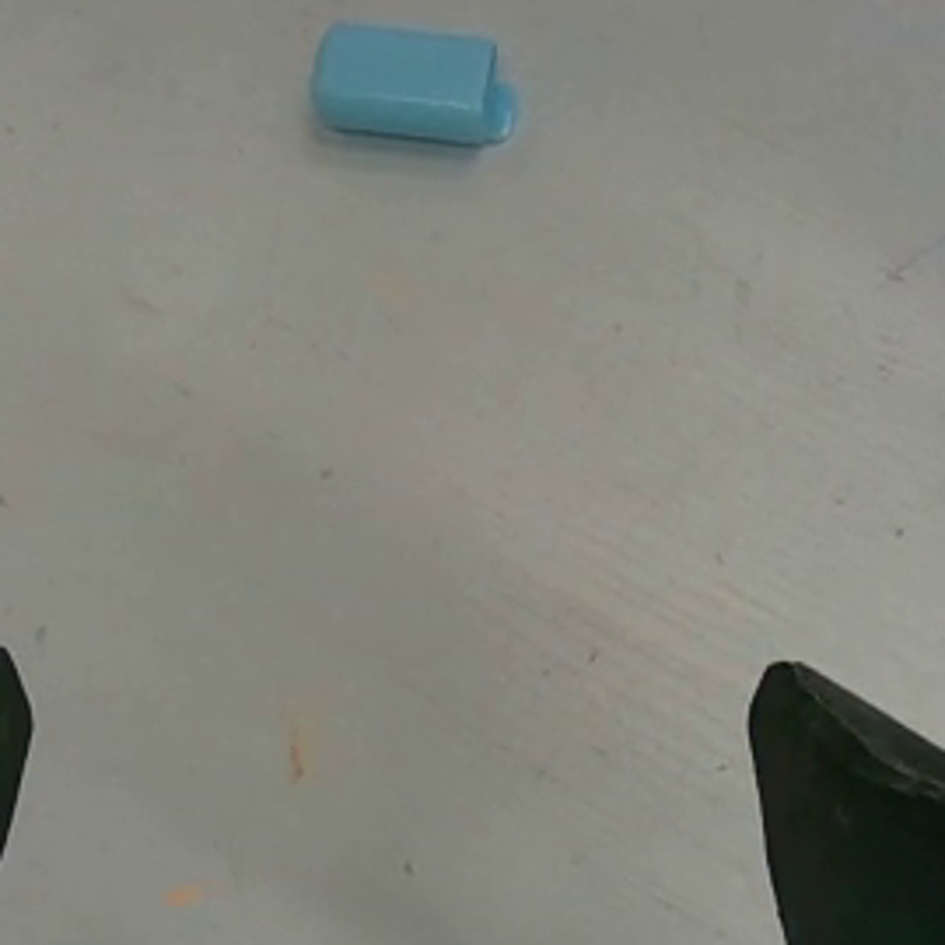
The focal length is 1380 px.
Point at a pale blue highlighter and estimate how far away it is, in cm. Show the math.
Position in the image: (390, 82)
Opposite edges: (317, 71), (515, 96)
Size in pixels = sqrt((515 - 317)**2 + (96 - 71)**2) = 200 px
Physical size ~ 4.5 cm
Distance from the camera = focal length * physical size / size in pixels = 1380 * 4.5 / 200 = 31.1 cm
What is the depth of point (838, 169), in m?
0.31
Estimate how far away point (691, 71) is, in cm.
31.6
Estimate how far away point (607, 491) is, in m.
0.30
